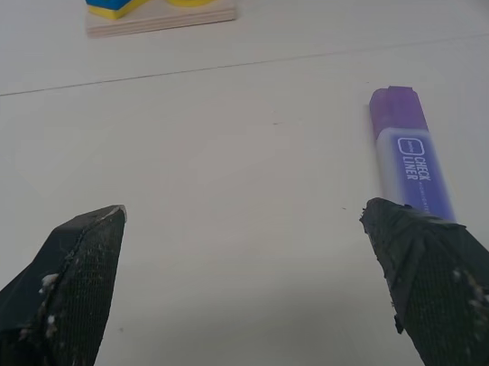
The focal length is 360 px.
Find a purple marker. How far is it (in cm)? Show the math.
Pixel: (412, 180)
Opposite edges: (380, 165), (434, 150)
Apparent size = √((434 - 380)² + (165 - 150)²) = 56 px
True size ≈ 2.8 cm
Distance from the camera = focal length × true size / apparent size = 360 × 2.8 / 56 = 18.0 cm
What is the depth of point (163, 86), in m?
0.26
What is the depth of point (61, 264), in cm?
6.7
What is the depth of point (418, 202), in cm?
16.5
